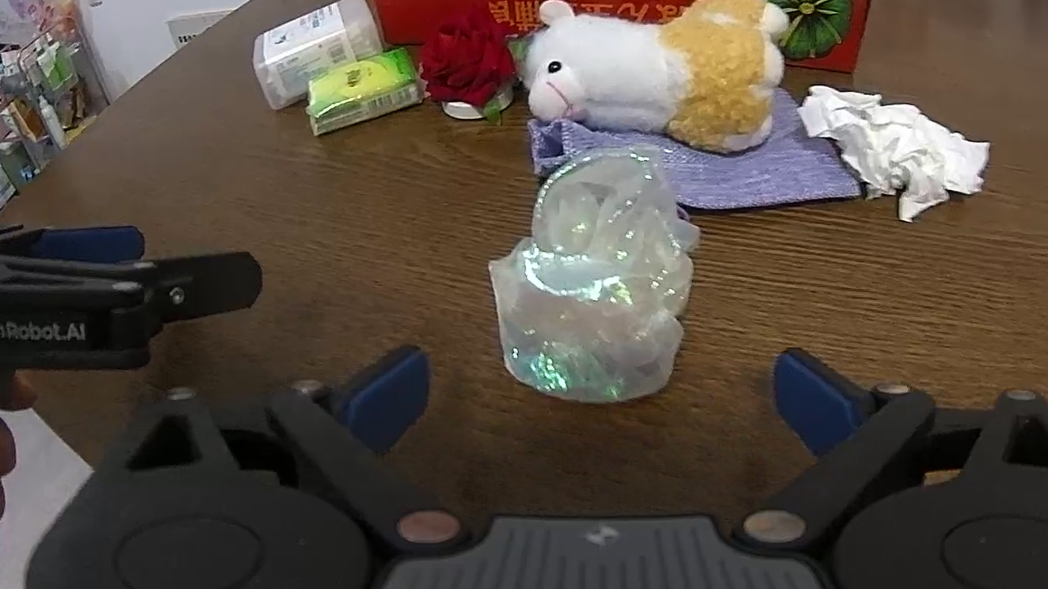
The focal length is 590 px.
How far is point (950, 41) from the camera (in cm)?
38.7
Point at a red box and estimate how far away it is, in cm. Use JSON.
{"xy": [619, 1], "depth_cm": 34.2}
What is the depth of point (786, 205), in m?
0.252
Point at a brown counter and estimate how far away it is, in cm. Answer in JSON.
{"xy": [1000, 278], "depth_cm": 21.3}
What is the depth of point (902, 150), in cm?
23.8
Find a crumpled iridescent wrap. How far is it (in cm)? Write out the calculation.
Pixel: (592, 302)
Opposite edges: (574, 401), (606, 148)
Span in pixels = √((606 − 574)² + (401 − 148)²) = 255 px
Actual span ≈ 7.1 cm
Depth = focal length × actual span / span in pixels = 590 × 7.1 / 255 = 16.4 cm
